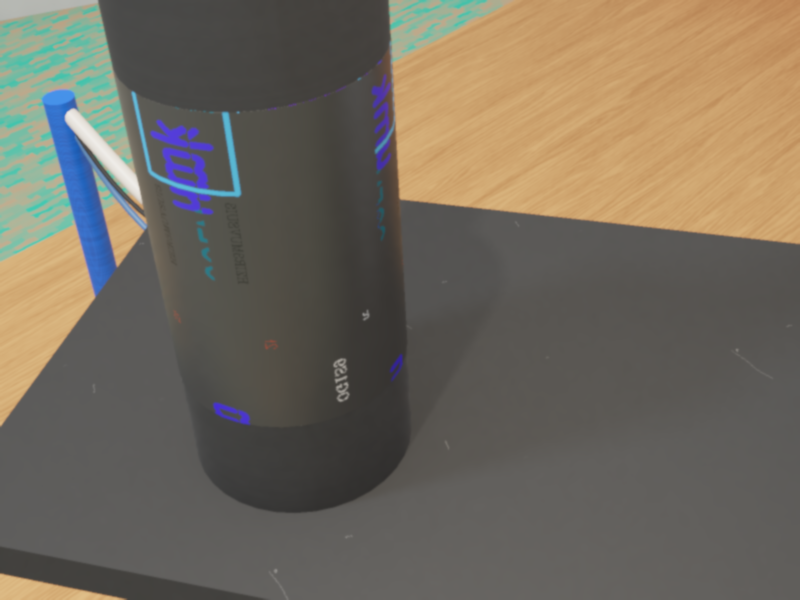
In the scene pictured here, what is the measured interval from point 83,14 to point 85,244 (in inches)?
117.26

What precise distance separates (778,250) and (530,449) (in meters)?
0.156

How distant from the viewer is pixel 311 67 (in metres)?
0.284

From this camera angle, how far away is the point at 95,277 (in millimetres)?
848

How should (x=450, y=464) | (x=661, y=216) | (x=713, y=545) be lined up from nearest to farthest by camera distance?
(x=713, y=545)
(x=450, y=464)
(x=661, y=216)

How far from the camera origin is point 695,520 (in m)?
0.371

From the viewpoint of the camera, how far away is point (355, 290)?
333 millimetres

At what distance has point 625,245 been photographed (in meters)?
0.487

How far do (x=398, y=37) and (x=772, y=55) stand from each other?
2153 mm

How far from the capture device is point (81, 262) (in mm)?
1062

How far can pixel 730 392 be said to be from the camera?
0.416 m

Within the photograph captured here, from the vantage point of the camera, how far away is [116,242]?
3.558 feet

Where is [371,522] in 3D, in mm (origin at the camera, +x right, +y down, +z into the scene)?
(-9, 72, 376)

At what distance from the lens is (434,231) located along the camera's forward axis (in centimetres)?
50.1

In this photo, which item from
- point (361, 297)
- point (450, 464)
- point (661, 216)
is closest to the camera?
point (361, 297)

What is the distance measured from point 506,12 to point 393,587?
3.841ft

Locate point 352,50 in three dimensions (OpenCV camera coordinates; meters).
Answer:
(-0.012, -0.063, 0.290)

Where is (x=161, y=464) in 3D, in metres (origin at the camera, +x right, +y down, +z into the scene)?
(-0.083, 0.057, 0.400)

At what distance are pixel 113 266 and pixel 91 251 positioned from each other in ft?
0.075

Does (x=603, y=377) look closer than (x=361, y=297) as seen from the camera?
No

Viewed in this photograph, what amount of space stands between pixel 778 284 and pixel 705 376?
0.066m
